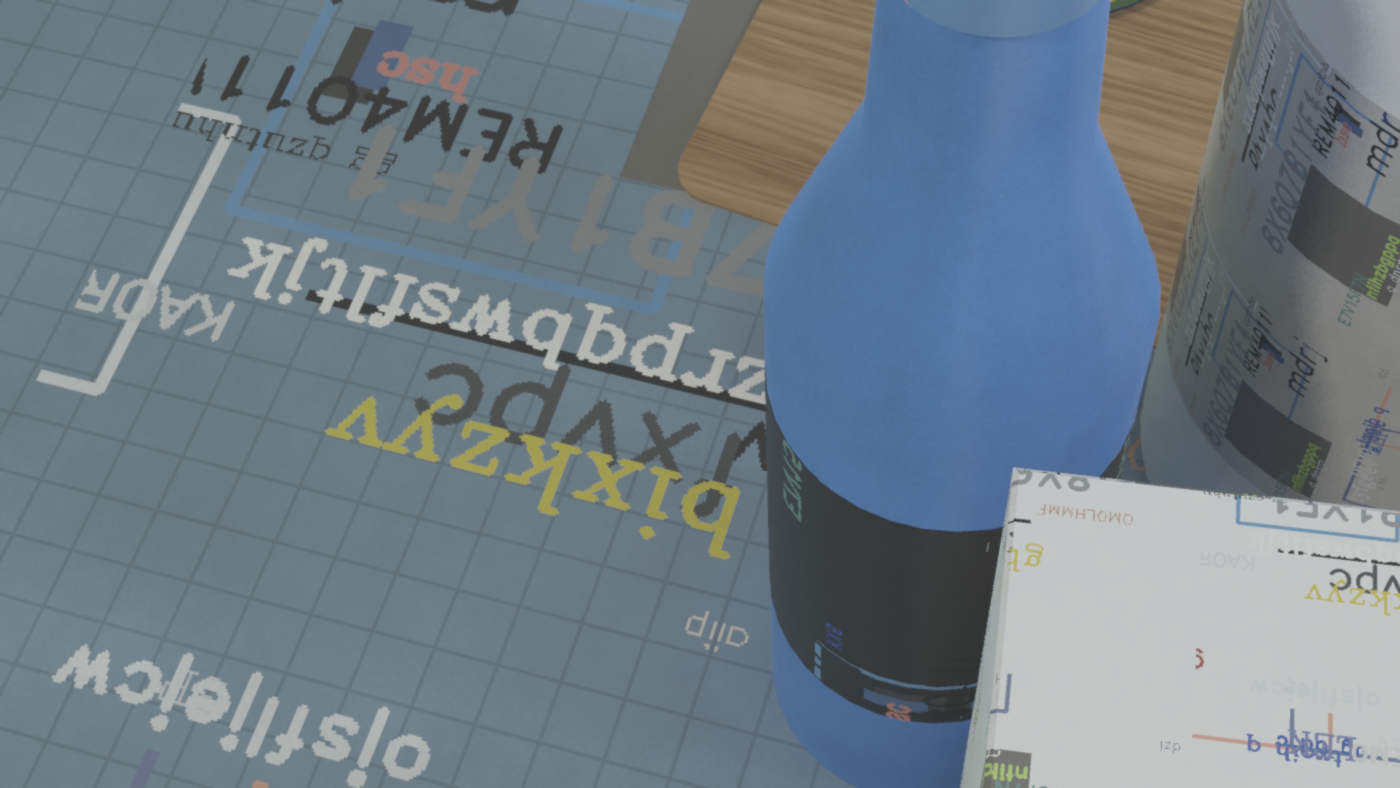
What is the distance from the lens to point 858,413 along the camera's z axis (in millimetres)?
333

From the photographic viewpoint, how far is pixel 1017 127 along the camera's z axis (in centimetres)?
29.0

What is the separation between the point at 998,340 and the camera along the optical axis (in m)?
0.318

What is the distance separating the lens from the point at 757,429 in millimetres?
495

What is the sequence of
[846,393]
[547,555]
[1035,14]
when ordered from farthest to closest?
[547,555] → [846,393] → [1035,14]

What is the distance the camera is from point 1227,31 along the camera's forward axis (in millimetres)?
546

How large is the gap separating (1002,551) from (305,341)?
24.6 cm

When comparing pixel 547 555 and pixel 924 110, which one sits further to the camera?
pixel 547 555

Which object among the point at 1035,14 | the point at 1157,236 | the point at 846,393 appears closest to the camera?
the point at 1035,14

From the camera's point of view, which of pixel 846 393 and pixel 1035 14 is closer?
pixel 1035 14

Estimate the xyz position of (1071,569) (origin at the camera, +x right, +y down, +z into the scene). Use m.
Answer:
(0.047, 0.022, 0.289)

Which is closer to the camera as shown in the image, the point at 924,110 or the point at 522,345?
the point at 924,110

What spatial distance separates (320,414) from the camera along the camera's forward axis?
501 mm

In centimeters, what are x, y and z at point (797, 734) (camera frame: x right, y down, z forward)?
(1.9, 6.8, 45.6)

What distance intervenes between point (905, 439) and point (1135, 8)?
25.1 centimetres

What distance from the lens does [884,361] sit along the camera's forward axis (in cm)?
32.5

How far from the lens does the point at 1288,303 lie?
39.0 cm

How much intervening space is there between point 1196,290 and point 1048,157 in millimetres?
135

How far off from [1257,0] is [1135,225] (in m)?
0.056

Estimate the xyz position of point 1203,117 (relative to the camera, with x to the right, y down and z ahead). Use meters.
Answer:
(0.117, -0.064, 0.533)

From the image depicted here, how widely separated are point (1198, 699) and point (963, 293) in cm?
6.6

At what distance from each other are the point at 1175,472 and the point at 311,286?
7.73 inches

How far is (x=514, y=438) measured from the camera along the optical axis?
1.628 feet
